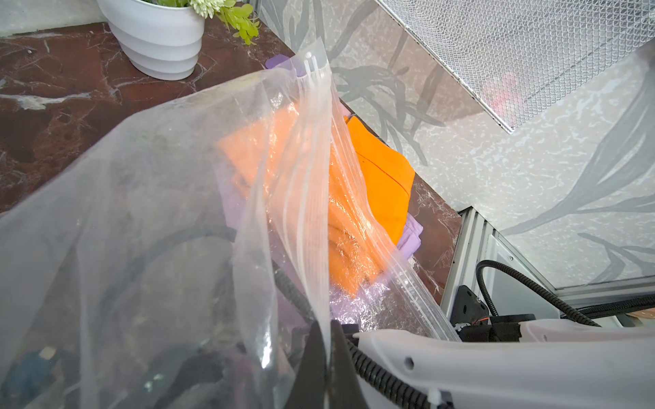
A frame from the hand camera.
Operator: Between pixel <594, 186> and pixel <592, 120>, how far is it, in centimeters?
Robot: Close to 12.4 cm.
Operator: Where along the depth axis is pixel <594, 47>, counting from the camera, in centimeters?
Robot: About 31.2 cm from the camera.
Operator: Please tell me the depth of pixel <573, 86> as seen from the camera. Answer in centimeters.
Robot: Maybe 30.5 cm.
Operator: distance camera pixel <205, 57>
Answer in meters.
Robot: It's 0.413 m away.
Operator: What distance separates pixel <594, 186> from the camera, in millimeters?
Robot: Its depth is about 423 mm.
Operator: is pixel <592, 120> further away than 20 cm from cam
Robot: Yes.
